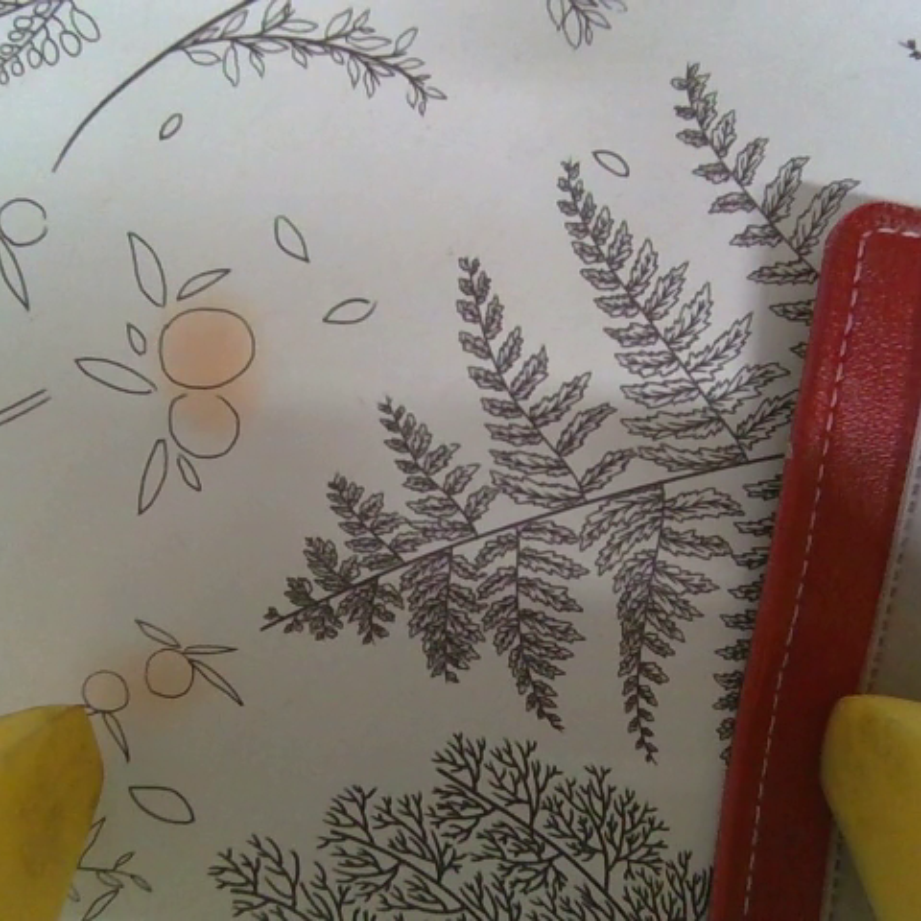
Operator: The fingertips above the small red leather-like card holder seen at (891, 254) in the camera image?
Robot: No.
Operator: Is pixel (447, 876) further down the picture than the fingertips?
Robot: Yes.
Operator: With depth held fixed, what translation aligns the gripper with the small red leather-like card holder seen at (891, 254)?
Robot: The in-plane displacement between the gripper axis and the small red leather-like card holder amounts to 2.1in to the right and 2.2in up.
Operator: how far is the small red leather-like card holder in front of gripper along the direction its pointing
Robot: Projected onto the approach axis, the distance from the fingertips to the small red leather-like card holder comes to 1.0in.
